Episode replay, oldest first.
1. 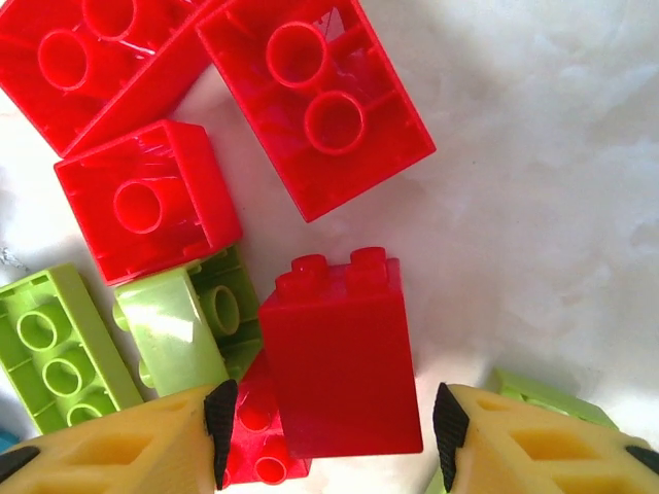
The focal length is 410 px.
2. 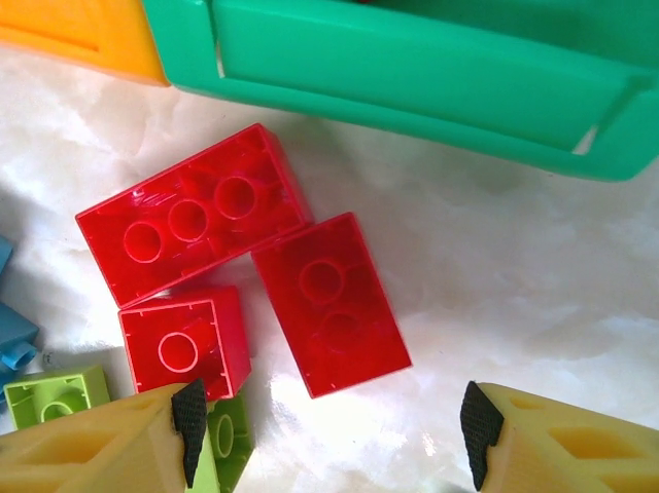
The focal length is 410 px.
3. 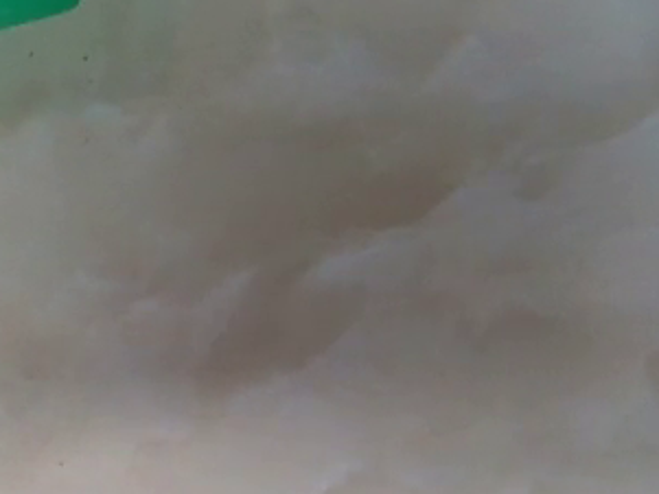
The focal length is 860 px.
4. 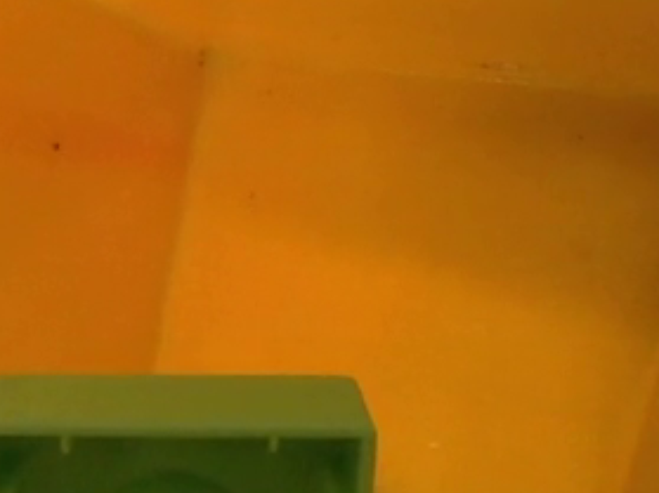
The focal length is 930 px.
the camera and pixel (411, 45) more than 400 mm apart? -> no
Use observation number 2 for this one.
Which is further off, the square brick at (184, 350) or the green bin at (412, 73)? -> The more distant is the square brick.
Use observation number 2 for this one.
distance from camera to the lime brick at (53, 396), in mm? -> Roughly 146 mm from the viewpoint.
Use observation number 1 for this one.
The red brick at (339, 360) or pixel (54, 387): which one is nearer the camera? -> The closer one is the red brick at (339, 360).
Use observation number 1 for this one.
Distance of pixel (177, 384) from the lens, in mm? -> 96 mm or so.
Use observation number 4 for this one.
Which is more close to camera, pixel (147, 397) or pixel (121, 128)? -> It looks like pixel (147, 397) is nearer.
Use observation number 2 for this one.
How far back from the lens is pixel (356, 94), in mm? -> Around 98 mm.
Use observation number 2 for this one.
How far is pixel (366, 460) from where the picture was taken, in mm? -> Maybe 145 mm.
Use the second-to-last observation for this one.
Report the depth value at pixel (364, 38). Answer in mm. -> Estimated at 141 mm.
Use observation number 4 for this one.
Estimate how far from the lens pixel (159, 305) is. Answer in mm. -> 200 mm, roughly.
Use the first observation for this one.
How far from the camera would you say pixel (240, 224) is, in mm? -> Around 117 mm.
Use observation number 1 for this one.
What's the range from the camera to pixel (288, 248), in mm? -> It's roughly 117 mm from the lens.
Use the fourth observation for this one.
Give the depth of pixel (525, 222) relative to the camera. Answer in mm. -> Roughly 176 mm from the viewpoint.
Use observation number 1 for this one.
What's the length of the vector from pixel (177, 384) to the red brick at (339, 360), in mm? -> approx 40 mm
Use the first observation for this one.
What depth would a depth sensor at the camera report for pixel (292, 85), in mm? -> The depth is 85 mm.
